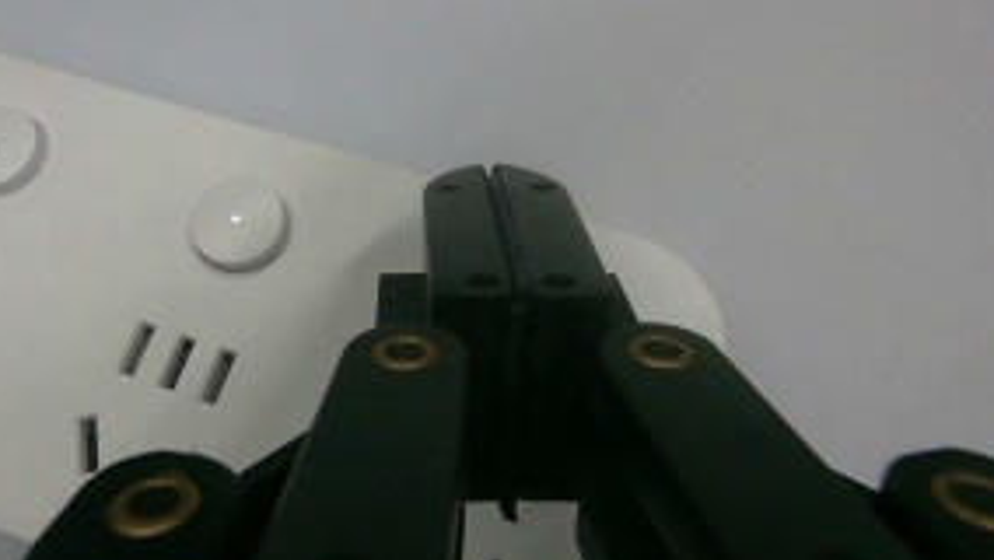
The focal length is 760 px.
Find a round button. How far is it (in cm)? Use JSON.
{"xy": [236, 222], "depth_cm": 11.3}
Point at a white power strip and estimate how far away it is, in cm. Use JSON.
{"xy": [40, 271], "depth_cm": 11.2}
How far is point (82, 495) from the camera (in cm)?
6.1
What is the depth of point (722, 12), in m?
0.17
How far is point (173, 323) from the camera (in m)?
0.11
